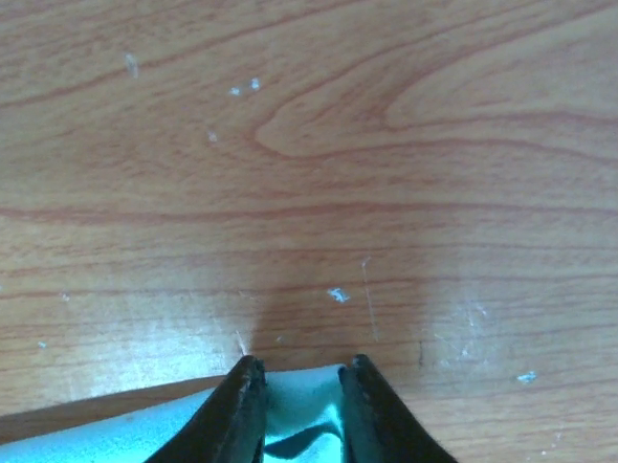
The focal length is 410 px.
Give an estimate of the distance between the spot at (104, 248) and the spot at (445, 298). Measure in centimeters.
7.7

Give an estimate of the distance between the spot at (292, 218) and the spot at (286, 41). Measure in centimeters.
3.5

Give an estimate of the distance between the spot at (61, 288) and the spot at (609, 443). Measure in centimeters.
13.6

The spot at (609, 443): more than 25 centimeters from the lens or not? Reply YES or NO.
NO.

